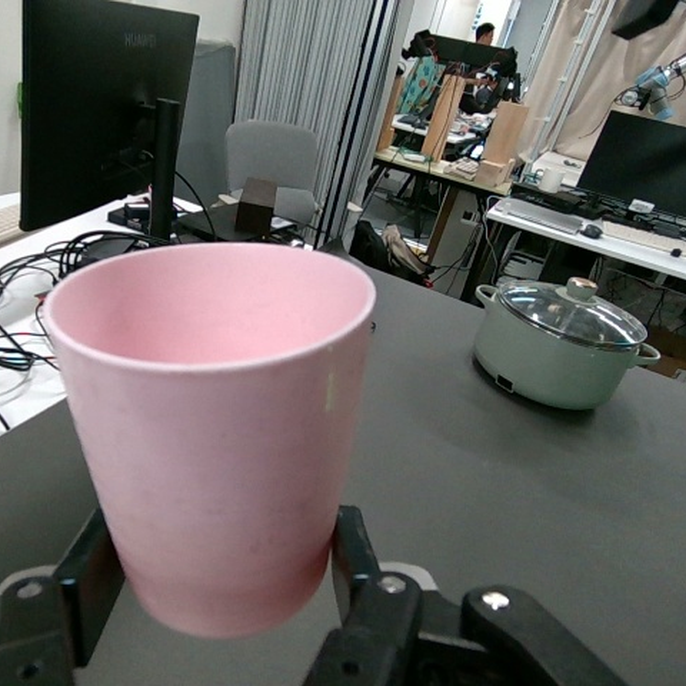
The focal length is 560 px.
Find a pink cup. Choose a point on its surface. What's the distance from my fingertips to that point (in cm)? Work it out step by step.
Where the fingertips would meet: at (228, 558), depth ≈ 16.4 cm
Pink cup: at (216, 528), depth ≈ 11.1 cm
Forward = object depth - fingertip depth = 11.1 - 16.4 = -5.3 cm
Right of the fingertips ≈ 0.1 cm
Down from the fingertips ≈ -2.6 cm
Straight-line distance = √(forward² + right² + down²) = √((-5.3)² + 0.1² + (-2.6)²) = 5.9 cm
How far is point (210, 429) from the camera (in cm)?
9.6
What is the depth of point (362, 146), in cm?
125.2
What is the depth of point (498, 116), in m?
2.37
